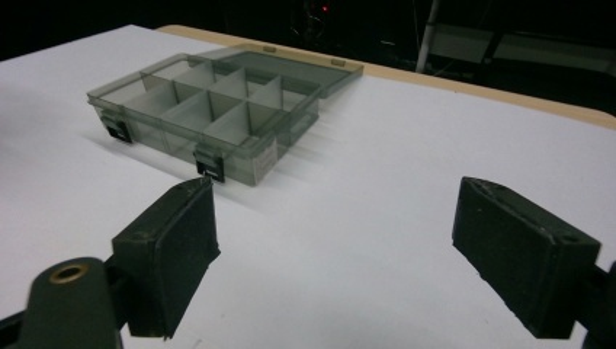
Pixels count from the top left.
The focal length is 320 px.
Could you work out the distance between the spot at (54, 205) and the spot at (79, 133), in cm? 11.1
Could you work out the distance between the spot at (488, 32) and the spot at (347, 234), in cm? 161.9
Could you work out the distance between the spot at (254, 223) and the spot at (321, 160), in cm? 9.2
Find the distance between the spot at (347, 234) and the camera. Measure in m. 0.231
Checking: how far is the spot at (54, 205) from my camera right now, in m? 0.250
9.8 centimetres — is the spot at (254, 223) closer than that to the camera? No.
